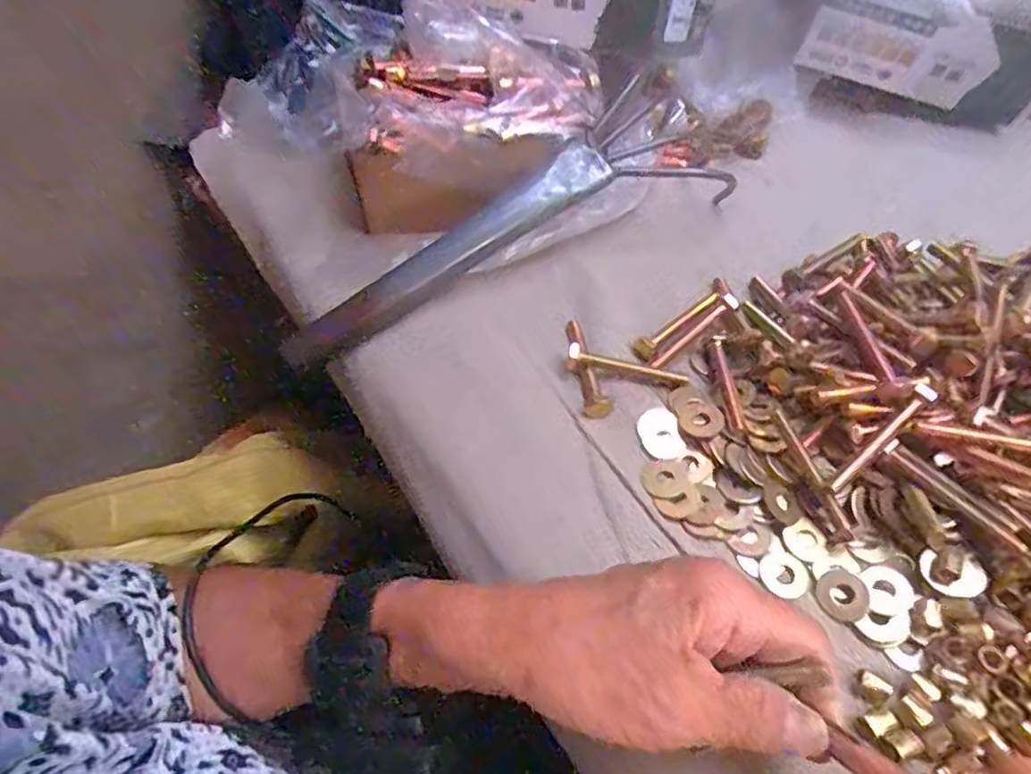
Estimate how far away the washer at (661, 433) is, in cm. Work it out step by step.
Edges: (652, 408), (672, 460)
Actual size ≈ 2.8 cm
Apparent size = √((672 − 652)² + (460 − 408)²) = 56 px
Focal length ≈ 630 px
Depth = focal length × actual size ÷ apparent size = 630 × 2.8 ÷ 56 = 31.5 cm
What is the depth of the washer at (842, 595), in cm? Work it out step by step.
Edges: (822, 574), (863, 616)
Actual size ≈ 2.5 cm
Apparent size = √((863 − 822)² + (616 − 574)²) = 59 px
Depth = focal length × actual size ÷ apparent size = 630 × 2.5 ÷ 59 = 26.7 cm
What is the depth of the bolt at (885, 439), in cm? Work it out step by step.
Edges: (829, 485), (931, 387)
Actual size ≈ 6.4 cm
Apparent size = √((931 − 829)² + (485 − 387)²) = 141 px
Depth = focal length × actual size ÷ apparent size = 630 × 6.4 ÷ 141 = 28.6 cm
